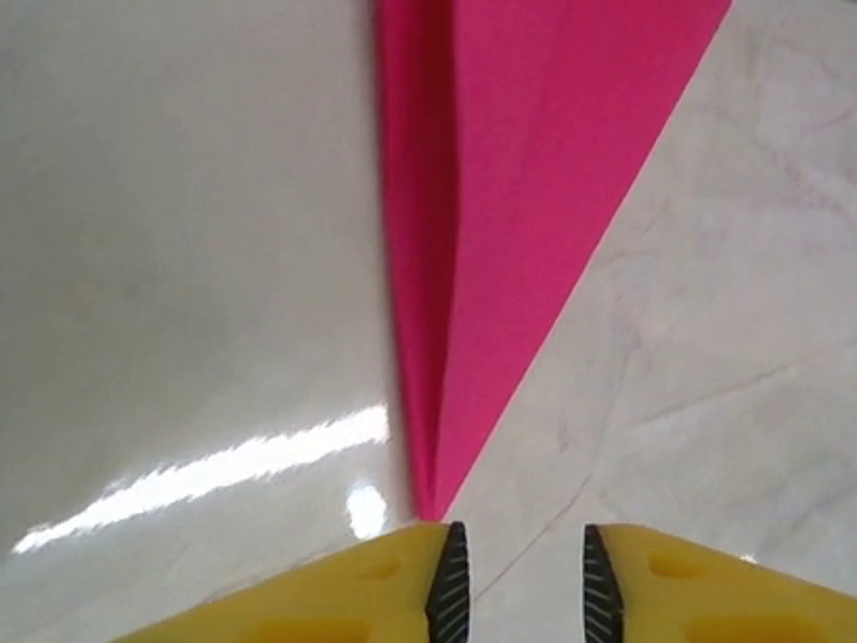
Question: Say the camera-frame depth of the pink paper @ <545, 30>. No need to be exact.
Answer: 15 centimetres

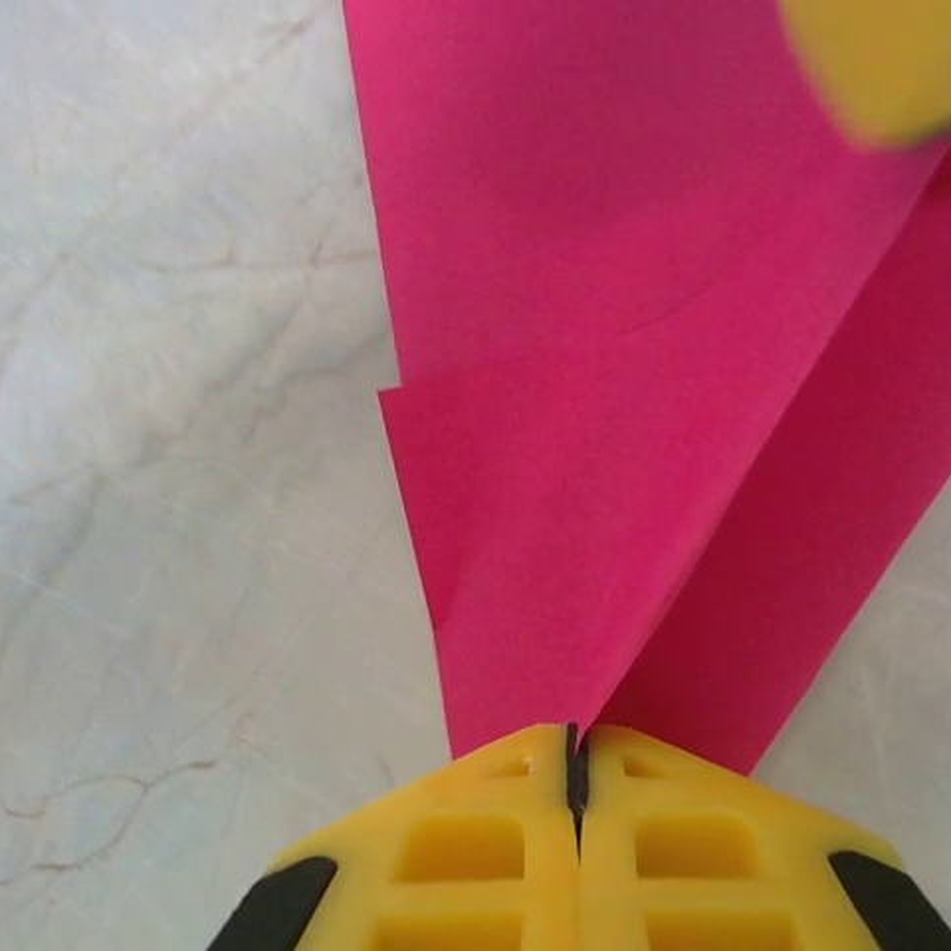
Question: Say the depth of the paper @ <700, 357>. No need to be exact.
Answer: 10 centimetres

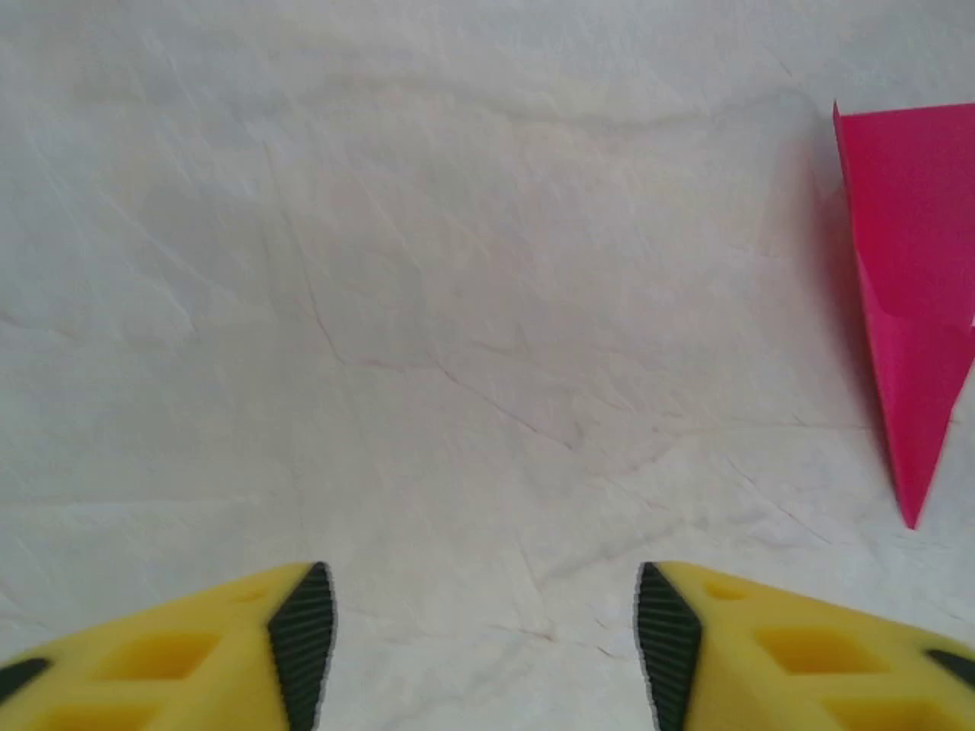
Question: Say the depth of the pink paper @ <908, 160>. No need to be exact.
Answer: 28 centimetres

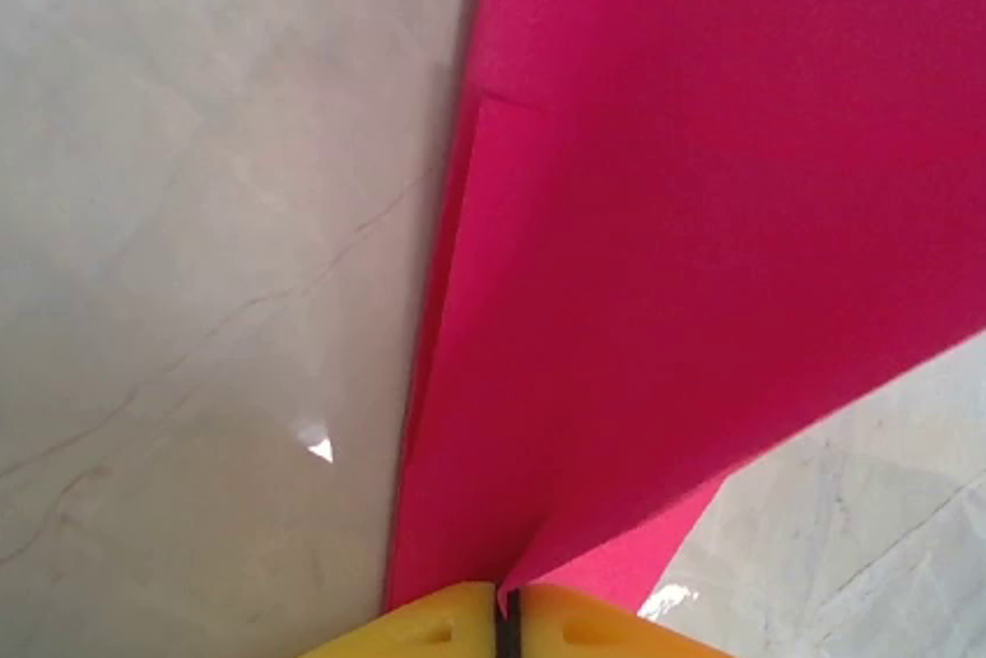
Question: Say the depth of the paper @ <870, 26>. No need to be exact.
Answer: 8 centimetres

